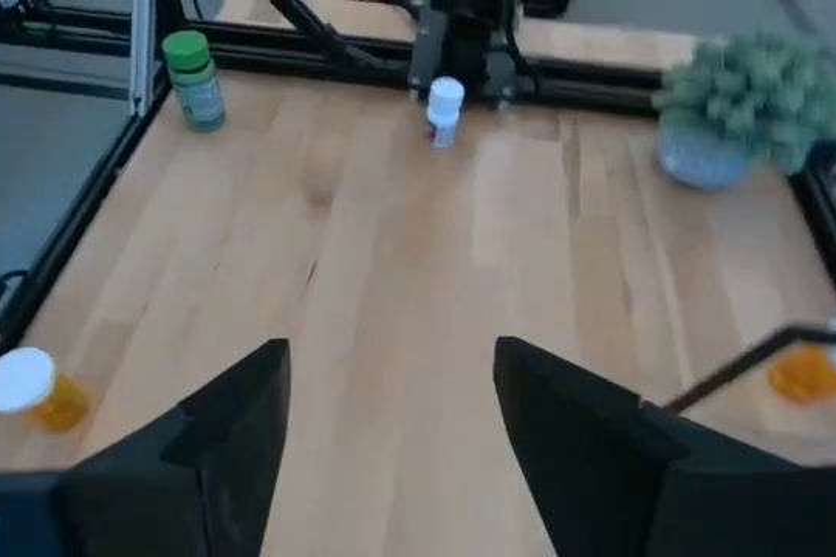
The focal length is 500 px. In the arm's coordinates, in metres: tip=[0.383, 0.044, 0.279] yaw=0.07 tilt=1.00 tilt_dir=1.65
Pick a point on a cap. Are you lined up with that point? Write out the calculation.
Cap: pixel (20, 376)
Going straight down, the gripper lands at: (374, 555)
Gap right in the image ~ -0.240 m
Gap up in the image ~ 0.097 m
Image right, in the arm's axes = (cos(yaw), sin(yaw)) = (cos(0.07), sin(0.07)) = (0.998, 0.070)
Image up, in the arm's axes = (-sin(yaw), cos(yaw)) = (-0.070, 0.998)
Move = gap right * image right + gap up * image up = -0.240 * (0.998, 0.070) + 0.097 * (-0.070, 0.998) = (-0.246, 0.080) m
New position = tip + move = (0.383, 0.044) + (-0.246, 0.080) = (0.137, 0.124) m
Length of the move = sqrt((-0.246)**2 + 0.080**2) = 0.259 m
Lined up (within 0.02 m)? 0.259 >= 0.02, so no
